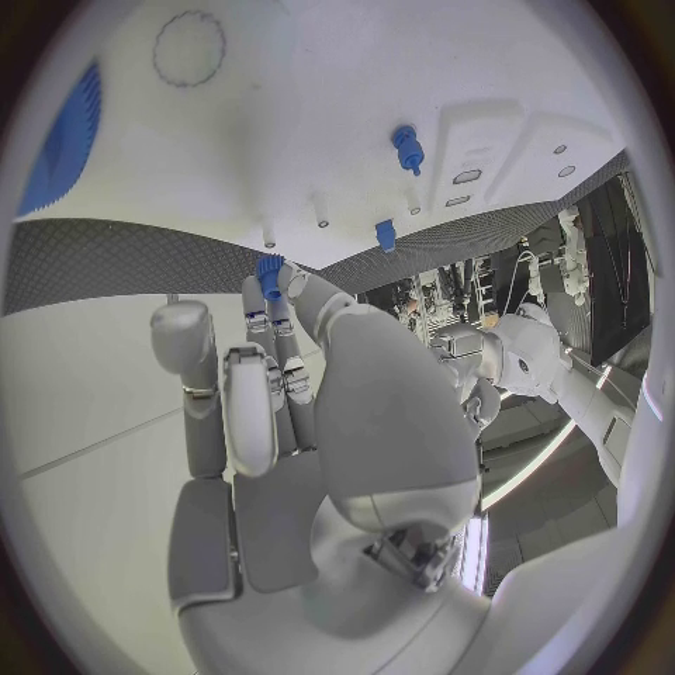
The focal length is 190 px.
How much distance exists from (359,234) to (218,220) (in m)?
0.149

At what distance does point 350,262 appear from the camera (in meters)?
0.307

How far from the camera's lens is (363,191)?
0.131 meters

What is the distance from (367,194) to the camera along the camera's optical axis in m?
0.136

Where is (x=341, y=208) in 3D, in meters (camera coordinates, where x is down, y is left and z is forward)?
(-0.088, -0.008, 0.148)

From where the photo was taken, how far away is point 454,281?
2.180ft

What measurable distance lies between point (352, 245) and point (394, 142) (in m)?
0.152

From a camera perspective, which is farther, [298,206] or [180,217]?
[298,206]

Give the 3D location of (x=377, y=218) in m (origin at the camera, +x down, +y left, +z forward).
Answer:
(-0.098, -0.048, 0.177)

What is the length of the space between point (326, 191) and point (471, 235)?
0.314 meters

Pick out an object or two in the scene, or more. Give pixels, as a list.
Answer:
- toothed blue wheel (63, 141)

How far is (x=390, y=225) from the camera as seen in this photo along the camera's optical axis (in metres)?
0.182

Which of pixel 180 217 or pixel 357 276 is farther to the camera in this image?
pixel 357 276

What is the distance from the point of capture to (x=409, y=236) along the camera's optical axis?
0.838ft

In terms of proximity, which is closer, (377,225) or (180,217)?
(180,217)

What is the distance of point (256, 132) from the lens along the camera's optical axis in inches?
2.49

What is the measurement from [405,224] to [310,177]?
0.144 meters

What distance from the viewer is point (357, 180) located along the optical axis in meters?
0.117
